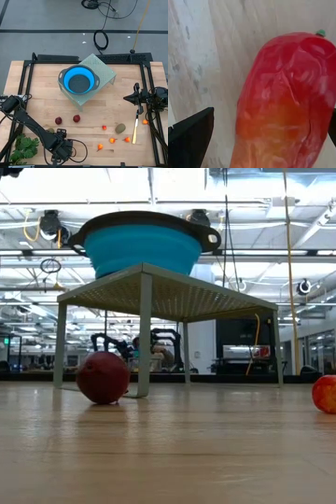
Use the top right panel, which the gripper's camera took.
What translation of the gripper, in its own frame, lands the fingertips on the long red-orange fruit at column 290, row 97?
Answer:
0.4 inches to the right; 0.8 inches up; 0.9 inches back
